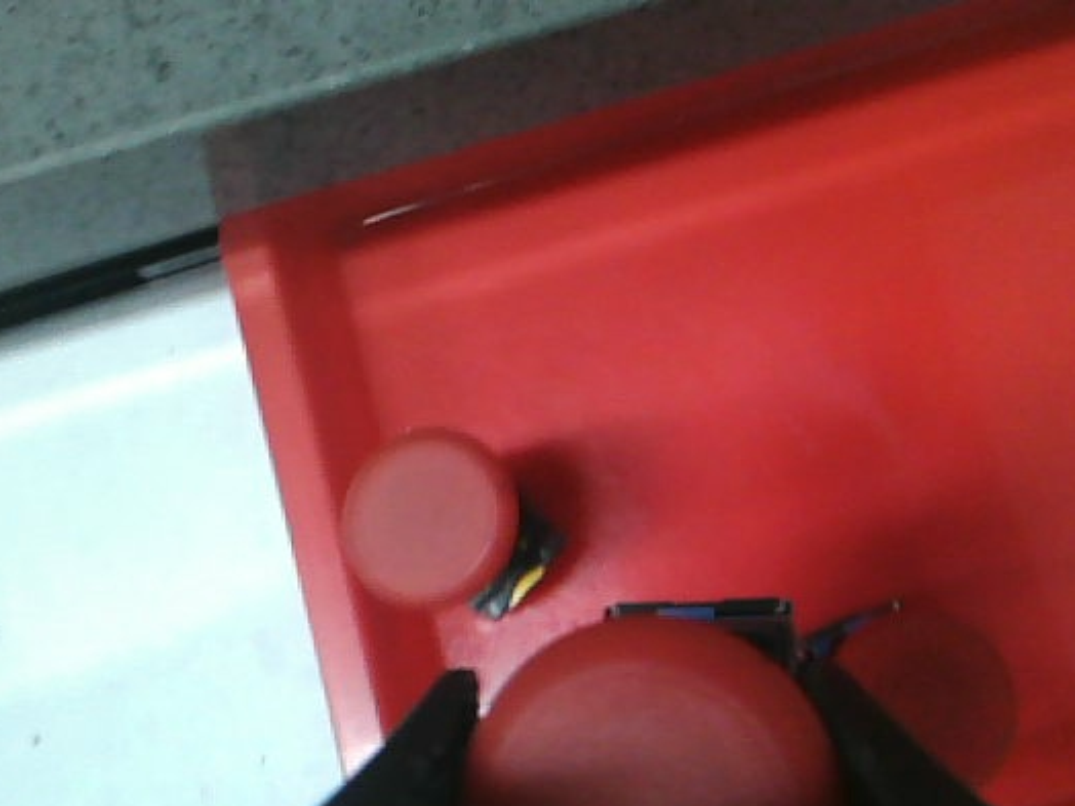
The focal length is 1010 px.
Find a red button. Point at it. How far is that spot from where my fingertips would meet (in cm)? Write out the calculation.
Where the fingertips would meet: at (661, 745), depth ≈ 11.7 cm
Red button: at (429, 517), depth ≈ 21.7 cm
Forward = object depth − fingertip depth = 21.7 − 11.7 = 10.0 cm
Right of the fingertips ≈ -4.7 cm
Down from the fingertips ≈ -2.1 cm
Straight-line distance = √(forward² + right² + down²) = √(10.0² + (-4.7)² + (-2.1)²) = 11.2 cm
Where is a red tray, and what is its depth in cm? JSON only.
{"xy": [932, 323], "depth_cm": 29.6}
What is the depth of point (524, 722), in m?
0.088
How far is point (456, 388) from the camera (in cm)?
29.8
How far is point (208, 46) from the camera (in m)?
0.218
